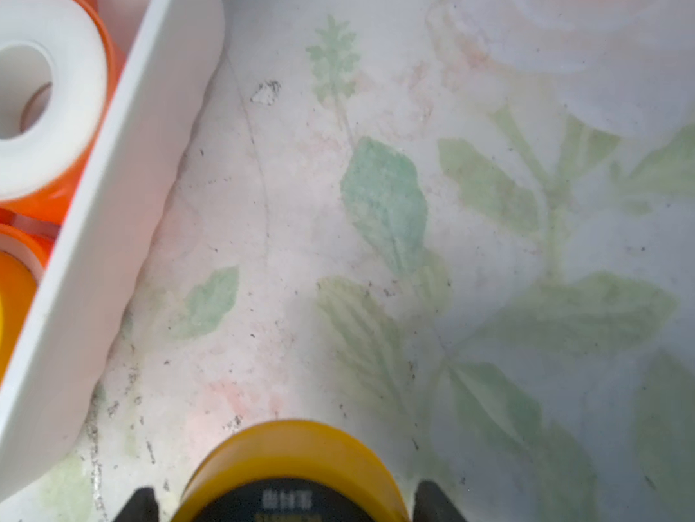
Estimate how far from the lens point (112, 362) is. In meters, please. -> Approximately 0.167 m.
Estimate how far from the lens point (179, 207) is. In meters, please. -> Approximately 0.176 m.
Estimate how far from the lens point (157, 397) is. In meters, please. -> Approximately 0.166 m.
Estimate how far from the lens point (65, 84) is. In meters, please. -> Approximately 0.125 m.
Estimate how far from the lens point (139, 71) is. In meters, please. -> Approximately 0.113 m.
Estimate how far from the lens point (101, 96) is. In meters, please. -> Approximately 0.125 m.
